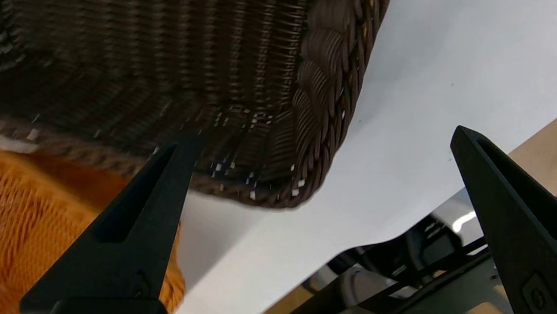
Q1. As seen in the photo, which lies farther from the camera: the spot at pixel [285, 219] or the spot at pixel [546, 62]?
A) the spot at pixel [546, 62]
B) the spot at pixel [285, 219]
A1. B

Q2. I'd like the distance from the camera to the spot at pixel [274, 226].
A) 1328 millimeters
B) 384 millimeters
C) 206 millimeters
D) 714 millimeters
A2. B

Q3. what depth is the spot at pixel [535, 111] at
A) 92 millimeters
B) 162 millimeters
C) 52 millimeters
D) 285 millimeters
A3. D

Q4. distance from camera to the spot at pixel [122, 23]?
A) 605 millimeters
B) 2632 millimeters
C) 290 millimeters
D) 1262 millimeters
A4. C

Q5. Which one is less deep in the scene, the spot at pixel [354, 188] or the spot at pixel [459, 58]?
A) the spot at pixel [459, 58]
B) the spot at pixel [354, 188]
A5. A

Q6. Please compute the straight-line distance between the spot at pixel [285, 219] and the spot at pixel [535, 111].
A) 59 millimeters
B) 268 millimeters
C) 97 millimeters
D) 161 millimeters
A6. B

